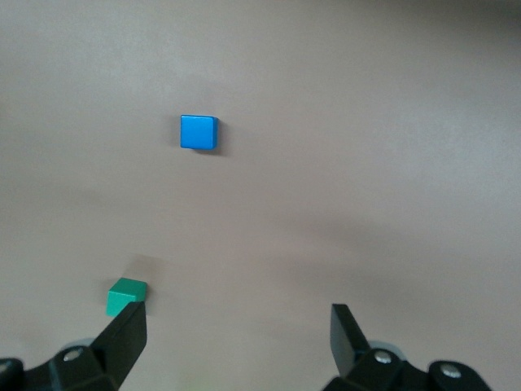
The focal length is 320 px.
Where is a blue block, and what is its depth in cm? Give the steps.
Position in the image: (199, 132)
Edges: (180, 132), (217, 132)
Apparent size = 217 - 180 = 37 px
True size ≈ 5.7 cm
Distance = focal length · true size / apparent size = 320 · 5.7 / 37 = 49.3 cm
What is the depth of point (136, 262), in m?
0.57
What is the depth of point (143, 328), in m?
0.15
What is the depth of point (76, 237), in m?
0.56
